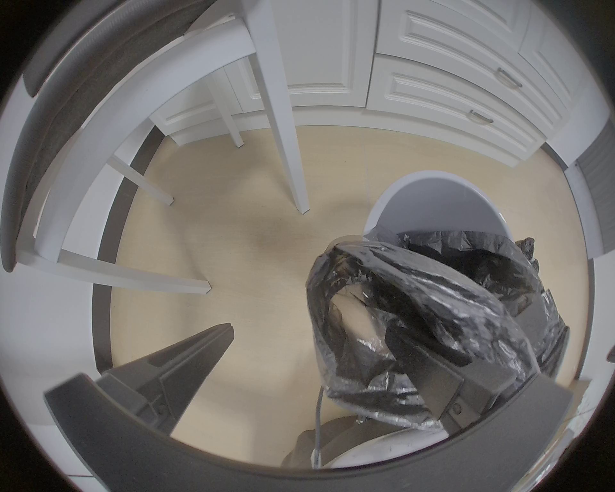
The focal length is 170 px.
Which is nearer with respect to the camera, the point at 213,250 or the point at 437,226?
the point at 437,226

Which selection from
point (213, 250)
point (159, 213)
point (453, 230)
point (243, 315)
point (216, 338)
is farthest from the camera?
point (159, 213)

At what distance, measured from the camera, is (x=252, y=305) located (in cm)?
37.7

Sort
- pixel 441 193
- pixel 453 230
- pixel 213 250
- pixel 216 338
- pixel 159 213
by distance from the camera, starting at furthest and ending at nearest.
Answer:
pixel 159 213
pixel 213 250
pixel 453 230
pixel 441 193
pixel 216 338

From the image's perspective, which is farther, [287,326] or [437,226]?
[287,326]

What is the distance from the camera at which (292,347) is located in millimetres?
344

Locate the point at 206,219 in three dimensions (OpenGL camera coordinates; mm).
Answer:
(-304, 81, -452)

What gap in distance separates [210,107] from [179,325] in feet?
2.30

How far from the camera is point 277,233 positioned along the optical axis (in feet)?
1.37

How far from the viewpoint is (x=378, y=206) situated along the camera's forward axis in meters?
0.16

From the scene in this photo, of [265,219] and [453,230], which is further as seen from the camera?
[265,219]

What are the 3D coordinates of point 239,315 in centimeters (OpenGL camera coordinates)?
(-16.6, -17.1, -37.3)

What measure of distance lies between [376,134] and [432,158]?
209mm

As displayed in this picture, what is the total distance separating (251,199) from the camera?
1.483 feet

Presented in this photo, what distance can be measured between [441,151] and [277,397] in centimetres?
91.2

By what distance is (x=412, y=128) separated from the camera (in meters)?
0.45

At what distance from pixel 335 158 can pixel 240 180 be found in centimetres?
30.0

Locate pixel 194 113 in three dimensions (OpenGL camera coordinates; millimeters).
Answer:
(-400, 472, -415)

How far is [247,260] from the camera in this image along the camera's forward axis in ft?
1.33

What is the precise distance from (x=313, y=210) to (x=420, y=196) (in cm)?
27.4

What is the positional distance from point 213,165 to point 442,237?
67.9 centimetres

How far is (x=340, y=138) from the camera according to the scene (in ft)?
1.58

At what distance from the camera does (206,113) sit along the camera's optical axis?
0.42 m
